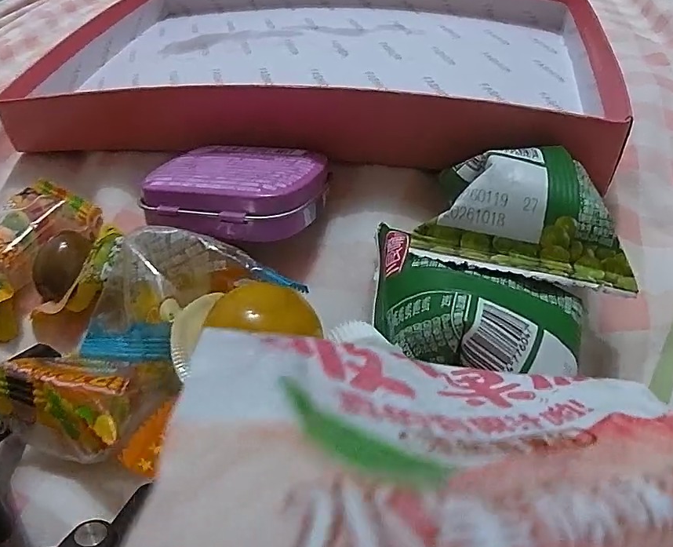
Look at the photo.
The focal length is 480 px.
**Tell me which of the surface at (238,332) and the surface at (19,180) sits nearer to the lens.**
The surface at (238,332).

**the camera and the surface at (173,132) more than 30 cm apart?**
No.

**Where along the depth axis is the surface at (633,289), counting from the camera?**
10.5 cm.

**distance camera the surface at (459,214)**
11.5 cm.

